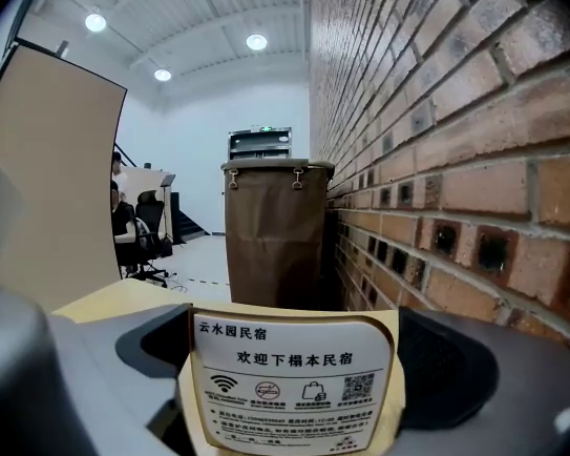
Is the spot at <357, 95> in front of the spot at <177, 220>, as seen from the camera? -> yes
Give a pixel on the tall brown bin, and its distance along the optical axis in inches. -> <273, 227>, 20.3in
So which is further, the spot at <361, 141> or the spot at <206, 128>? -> spot at <206, 128>
